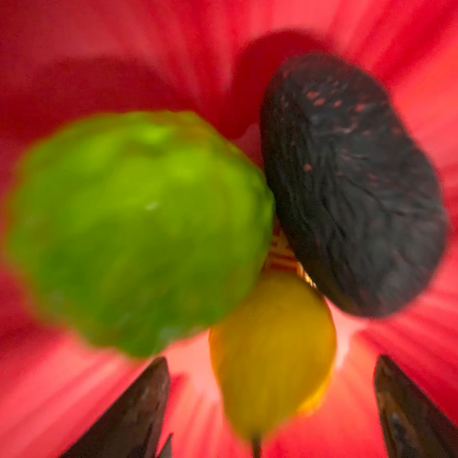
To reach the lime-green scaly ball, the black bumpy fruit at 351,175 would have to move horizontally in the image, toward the left.
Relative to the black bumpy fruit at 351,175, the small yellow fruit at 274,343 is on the left in the image.
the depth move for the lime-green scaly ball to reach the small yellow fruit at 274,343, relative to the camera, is farther
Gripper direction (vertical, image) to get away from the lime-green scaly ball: down.
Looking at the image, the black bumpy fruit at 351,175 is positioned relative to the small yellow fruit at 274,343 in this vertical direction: up.
